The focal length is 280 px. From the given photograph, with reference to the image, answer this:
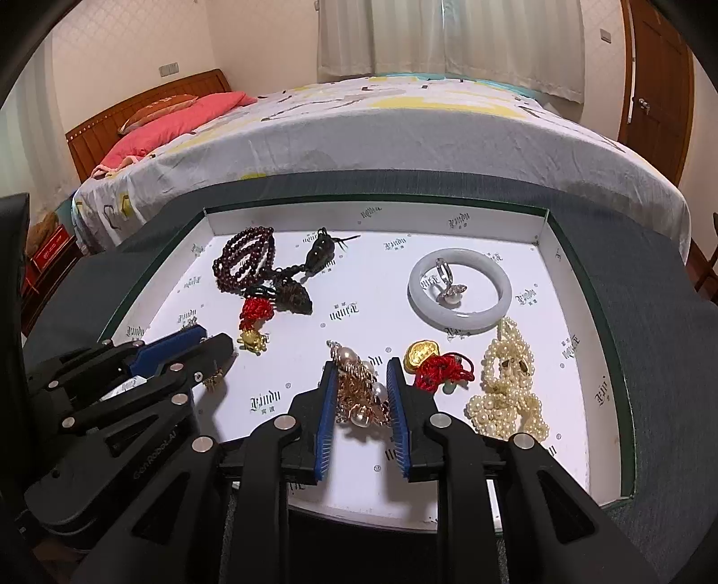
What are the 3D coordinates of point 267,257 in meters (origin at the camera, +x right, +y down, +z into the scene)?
(-0.076, -0.035, 0.208)

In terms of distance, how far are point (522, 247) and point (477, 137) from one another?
8.14 inches

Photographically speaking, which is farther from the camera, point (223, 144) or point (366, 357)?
point (223, 144)

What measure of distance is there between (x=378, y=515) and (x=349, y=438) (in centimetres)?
4.1

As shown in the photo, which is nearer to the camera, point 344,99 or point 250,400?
point 250,400

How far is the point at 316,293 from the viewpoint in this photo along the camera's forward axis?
0.610 ft

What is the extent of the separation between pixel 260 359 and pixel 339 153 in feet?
1.10

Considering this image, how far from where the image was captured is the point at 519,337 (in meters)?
0.14

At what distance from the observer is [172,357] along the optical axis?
0.11 meters

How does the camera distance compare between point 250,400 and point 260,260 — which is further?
point 260,260

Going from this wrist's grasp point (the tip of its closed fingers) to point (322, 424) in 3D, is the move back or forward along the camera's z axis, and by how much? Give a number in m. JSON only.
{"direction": "back", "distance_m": 0.049}

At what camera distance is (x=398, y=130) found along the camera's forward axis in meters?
0.33

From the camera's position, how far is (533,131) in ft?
0.88

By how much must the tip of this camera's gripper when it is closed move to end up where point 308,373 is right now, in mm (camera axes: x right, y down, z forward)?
(-31, 3, 17)

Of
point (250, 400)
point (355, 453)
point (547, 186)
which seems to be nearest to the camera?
point (355, 453)

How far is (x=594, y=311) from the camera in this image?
0.380 feet

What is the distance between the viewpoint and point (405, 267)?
194 mm

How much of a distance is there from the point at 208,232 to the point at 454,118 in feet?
1.11

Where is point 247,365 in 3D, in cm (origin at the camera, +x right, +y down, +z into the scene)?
(-7.0, 3.8, 15.3)

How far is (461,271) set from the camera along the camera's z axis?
0.605ft

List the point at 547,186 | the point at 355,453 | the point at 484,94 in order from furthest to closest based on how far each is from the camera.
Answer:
the point at 484,94
the point at 547,186
the point at 355,453

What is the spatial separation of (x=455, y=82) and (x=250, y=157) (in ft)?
4.18

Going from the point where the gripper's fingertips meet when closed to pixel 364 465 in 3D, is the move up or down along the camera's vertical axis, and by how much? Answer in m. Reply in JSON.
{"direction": "down", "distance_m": 0.038}

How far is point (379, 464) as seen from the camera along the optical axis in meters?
0.11

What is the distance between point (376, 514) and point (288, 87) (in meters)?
2.13

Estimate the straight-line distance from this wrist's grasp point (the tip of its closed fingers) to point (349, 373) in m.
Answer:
0.008

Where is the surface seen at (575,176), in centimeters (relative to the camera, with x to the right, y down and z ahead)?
(30.5, -17.9, 27.4)
